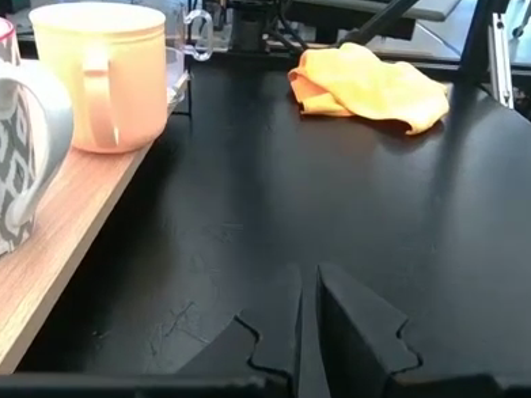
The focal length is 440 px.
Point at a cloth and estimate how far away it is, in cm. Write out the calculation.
Pixel: (344, 83)
Endpoints: (290, 71), (448, 101)
Size in the image = sqrt((448 - 290)^2 + (101 - 71)^2) = 161 px
Physical size ≈ 20.6 cm
Distance from the camera = focal length * physical size / size in the image = 440 * 20.6 / 161 = 56.3 cm
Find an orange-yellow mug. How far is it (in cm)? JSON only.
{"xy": [99, 40], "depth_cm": 26.0}
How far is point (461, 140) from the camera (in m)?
0.511
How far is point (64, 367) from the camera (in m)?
0.221
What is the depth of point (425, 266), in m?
0.313
